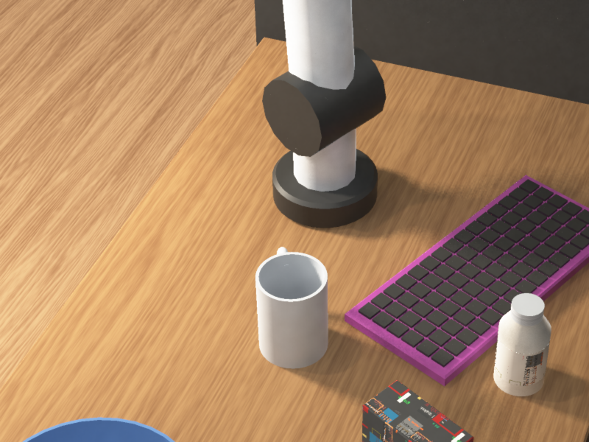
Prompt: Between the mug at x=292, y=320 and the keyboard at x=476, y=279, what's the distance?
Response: 22 cm.

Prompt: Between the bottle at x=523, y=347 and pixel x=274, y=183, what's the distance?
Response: 37 cm.

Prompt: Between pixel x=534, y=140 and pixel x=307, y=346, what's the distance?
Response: 45 cm.

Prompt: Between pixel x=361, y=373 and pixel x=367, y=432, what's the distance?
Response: 23 cm.

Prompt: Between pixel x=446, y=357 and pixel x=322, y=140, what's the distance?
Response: 26 cm.

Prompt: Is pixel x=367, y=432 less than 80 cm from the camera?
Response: No.

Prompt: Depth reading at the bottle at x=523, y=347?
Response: 127 cm.

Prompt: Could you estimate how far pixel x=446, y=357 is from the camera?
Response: 133 cm.

